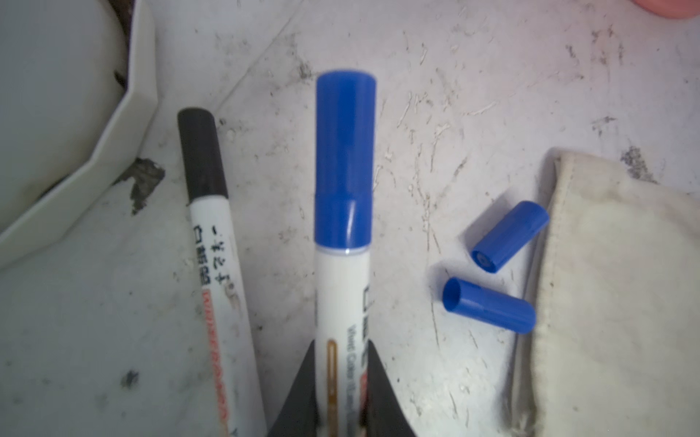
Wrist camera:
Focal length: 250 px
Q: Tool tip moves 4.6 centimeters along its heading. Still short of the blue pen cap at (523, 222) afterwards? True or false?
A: false
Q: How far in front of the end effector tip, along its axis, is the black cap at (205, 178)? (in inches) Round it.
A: 1 inch
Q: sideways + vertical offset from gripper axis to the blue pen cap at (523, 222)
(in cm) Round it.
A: right: 8 centimeters, up: 4 centimeters
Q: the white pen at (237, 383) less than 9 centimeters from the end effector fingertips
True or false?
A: true
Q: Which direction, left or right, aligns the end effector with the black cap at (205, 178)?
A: left
